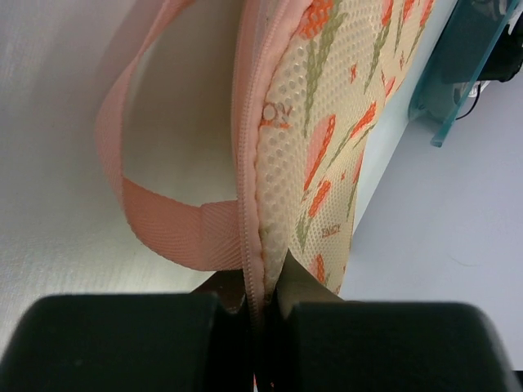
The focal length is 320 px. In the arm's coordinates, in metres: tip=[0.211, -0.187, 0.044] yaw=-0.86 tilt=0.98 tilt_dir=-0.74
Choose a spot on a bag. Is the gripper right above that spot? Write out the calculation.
Bag: pixel (320, 64)
Spot straight below the gripper: (199, 203)
Offset right in the image: about 0.029 m
Offset up in the image: about 0.072 m
Image right, in the arm's axes = (cos(yaw), sin(yaw)) = (cos(-0.86), sin(-0.86)) = (0.652, -0.758)
Image up, in the arm's axes = (-sin(yaw), cos(yaw)) = (0.758, 0.652)
Move = offset right * image right + offset up * image up = 0.029 * (0.652, -0.758) + 0.072 * (0.758, 0.652) = (0.073, 0.025) m
Target = tip + move = (0.211, -0.187) + (0.073, 0.025) = (0.284, -0.162) m
Length of the move = sqrt(0.073^2 + 0.025^2) = 0.077 m
Lined up (within 0.02 m)? 0.077 >= 0.02, so no
